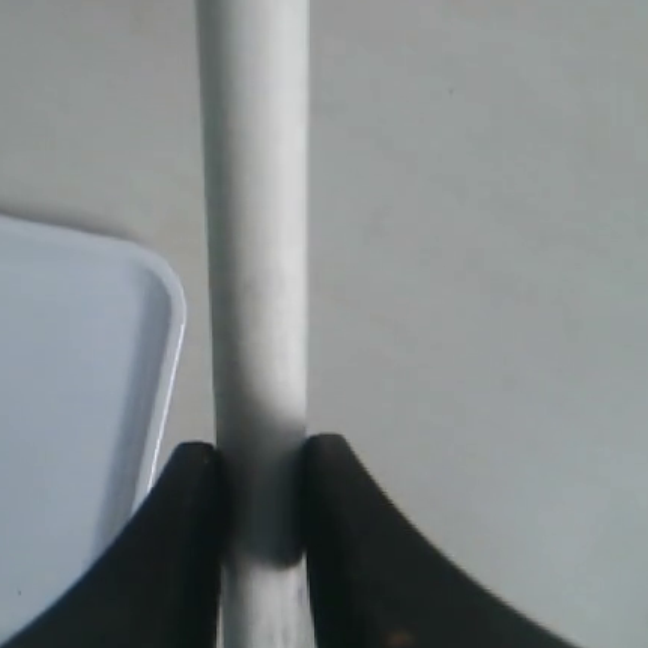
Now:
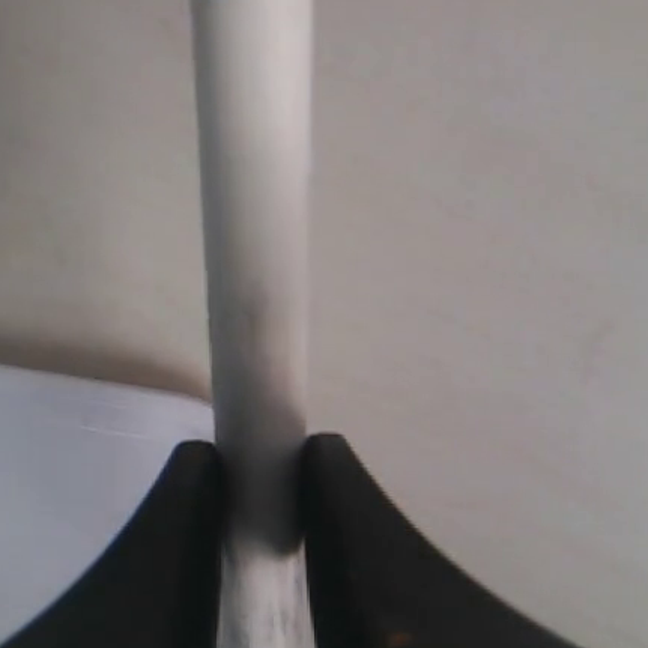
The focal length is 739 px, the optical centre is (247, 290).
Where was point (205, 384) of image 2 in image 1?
[149, 248]
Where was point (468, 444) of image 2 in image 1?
[315, 293]
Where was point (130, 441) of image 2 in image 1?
[91, 289]
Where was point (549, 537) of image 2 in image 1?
[362, 356]
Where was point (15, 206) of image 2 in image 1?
[29, 119]
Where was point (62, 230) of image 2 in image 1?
[60, 138]
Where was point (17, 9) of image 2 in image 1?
out of view
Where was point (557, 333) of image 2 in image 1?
[366, 222]
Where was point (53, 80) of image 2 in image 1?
[67, 40]
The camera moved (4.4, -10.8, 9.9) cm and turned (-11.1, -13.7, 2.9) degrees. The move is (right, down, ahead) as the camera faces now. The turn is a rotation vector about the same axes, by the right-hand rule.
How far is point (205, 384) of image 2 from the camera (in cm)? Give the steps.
In image 1: (149, 248)
Lens distortion: small
Without the rotation = (149, 248) rotated by (11.1, 13.7, -2.9) degrees = (321, 101)
Disparity in y = 101 - 384 = -283 px
Pixels from centre = 101 - 290 = -189 px
Depth = (focal length * move down - pixels from centre * move ahead) / disparity = (739 * (-10.8) - (-189) * 9.9) / (-283) = (-7981.2 - (-1871.1)) / (-283) = -6110.1 / (-283) = 21.6 cm
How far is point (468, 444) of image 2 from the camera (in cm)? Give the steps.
In image 1: (315, 293)
Lens distortion: small
Without the rotation = (315, 293) rotated by (11.1, 13.7, -2.9) degrees = (501, 135)
Disparity in y = 135 - 444 = -309 px
Pixels from centre = 135 - 290 = -155 px
Depth = (focal length * move down - pixels from centre * move ahead) / disparity = (739 * (-10.8) - (-155) * 9.9) / (-309) = (-7981.2 - (-1534.5)) / (-309) = -6446.7 / (-309) = 20.9 cm
